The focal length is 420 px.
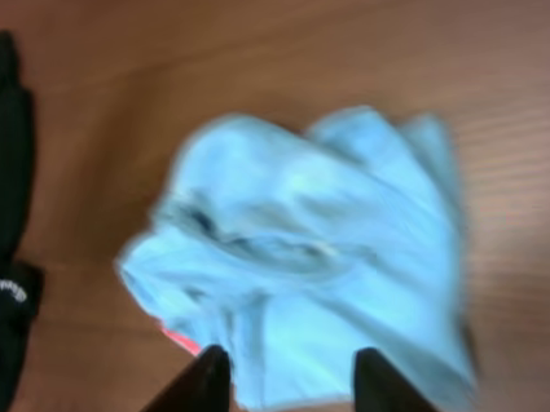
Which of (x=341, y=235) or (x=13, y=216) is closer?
(x=341, y=235)

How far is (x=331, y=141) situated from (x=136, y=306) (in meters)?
0.275

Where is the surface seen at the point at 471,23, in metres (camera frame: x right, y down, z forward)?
(0.147, -0.136, 0.309)

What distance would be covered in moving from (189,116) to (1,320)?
13.94 inches

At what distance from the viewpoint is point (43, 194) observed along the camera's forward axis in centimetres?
53.5

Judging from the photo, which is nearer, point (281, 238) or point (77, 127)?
point (281, 238)

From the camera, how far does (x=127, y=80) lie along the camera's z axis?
0.479m

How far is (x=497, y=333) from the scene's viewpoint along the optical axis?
0.283 metres

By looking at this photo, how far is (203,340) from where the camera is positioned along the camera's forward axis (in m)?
0.372

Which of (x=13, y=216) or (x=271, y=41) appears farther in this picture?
(x=13, y=216)

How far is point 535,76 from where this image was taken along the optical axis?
11.25 inches

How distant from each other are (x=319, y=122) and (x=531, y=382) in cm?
25.0

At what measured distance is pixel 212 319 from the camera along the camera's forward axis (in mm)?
359

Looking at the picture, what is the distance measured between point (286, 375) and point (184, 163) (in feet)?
0.636

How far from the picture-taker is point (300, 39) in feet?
1.237

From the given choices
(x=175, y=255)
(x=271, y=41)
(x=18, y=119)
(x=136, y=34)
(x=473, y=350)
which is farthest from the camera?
(x=18, y=119)

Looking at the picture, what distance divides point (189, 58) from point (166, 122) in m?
0.069

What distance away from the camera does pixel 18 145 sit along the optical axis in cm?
55.1

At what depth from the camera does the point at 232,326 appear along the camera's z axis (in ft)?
1.159

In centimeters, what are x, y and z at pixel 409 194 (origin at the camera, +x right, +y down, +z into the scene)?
(9.6, -0.8, 29.6)

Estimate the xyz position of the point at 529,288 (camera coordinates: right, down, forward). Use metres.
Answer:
(0.173, 0.056, 0.276)

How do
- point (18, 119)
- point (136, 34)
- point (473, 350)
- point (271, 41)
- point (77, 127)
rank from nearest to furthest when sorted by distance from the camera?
point (473, 350) → point (271, 41) → point (136, 34) → point (77, 127) → point (18, 119)

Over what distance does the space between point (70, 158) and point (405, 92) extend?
1.304 feet
